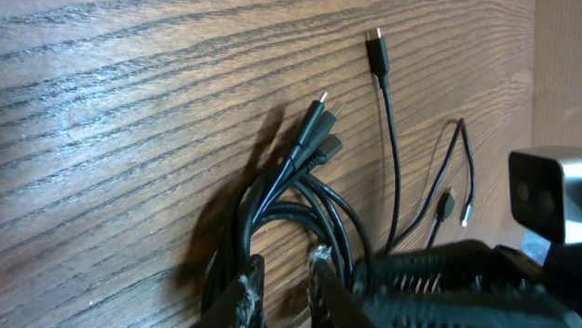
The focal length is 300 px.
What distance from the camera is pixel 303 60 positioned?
0.545 ft

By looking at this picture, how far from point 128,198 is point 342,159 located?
12.9 cm

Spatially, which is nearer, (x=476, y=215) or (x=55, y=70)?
(x=55, y=70)

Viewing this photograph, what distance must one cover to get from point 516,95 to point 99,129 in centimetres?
71.6

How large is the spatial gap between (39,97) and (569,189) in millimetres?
207

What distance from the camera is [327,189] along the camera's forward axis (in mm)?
171

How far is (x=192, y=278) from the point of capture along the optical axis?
12.8cm

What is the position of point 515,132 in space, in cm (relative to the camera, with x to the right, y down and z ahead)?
(45.6, -6.5, 60.3)

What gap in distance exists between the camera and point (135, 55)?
107 mm

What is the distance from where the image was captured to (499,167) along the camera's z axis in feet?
1.70

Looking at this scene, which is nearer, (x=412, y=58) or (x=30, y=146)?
(x=30, y=146)

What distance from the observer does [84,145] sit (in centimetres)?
9.8

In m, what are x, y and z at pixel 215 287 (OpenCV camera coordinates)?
(-0.031, 0.050, 0.122)

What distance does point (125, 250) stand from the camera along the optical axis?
108mm

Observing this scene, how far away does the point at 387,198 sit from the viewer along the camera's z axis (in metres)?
0.24

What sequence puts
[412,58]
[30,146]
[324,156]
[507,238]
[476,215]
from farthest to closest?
[507,238], [476,215], [412,58], [324,156], [30,146]

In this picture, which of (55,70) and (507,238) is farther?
(507,238)

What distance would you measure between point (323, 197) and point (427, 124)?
175 mm

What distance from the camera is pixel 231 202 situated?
0.448 feet

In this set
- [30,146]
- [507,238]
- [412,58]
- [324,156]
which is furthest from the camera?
[507,238]

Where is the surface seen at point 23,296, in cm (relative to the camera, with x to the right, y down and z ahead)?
(-8.0, 4.0, 8.9)

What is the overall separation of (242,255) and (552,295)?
0.441 ft

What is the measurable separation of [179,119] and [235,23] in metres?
0.05
